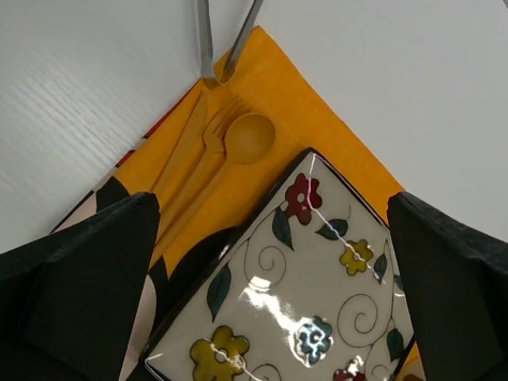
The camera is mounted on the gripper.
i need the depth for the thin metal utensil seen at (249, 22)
0.353 m
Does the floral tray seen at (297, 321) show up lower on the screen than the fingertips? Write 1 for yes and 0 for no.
1
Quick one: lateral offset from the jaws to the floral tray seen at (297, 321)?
0.013 m to the right
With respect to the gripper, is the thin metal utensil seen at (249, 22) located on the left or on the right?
Left
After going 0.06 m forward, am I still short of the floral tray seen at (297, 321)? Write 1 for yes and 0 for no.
0
